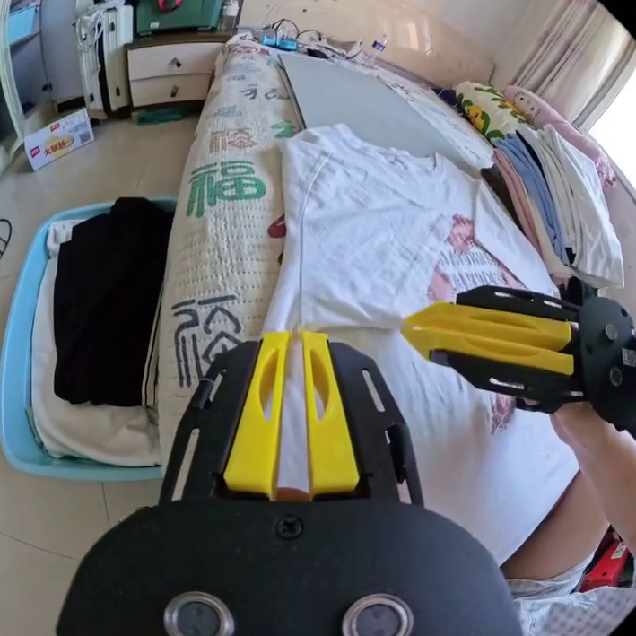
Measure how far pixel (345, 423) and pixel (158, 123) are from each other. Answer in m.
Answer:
Roughly 2.016 metres
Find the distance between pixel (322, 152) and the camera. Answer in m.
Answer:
Roughly 0.351 metres
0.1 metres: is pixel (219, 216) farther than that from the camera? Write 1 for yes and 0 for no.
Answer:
1
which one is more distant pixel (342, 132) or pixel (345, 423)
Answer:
Pixel (342, 132)
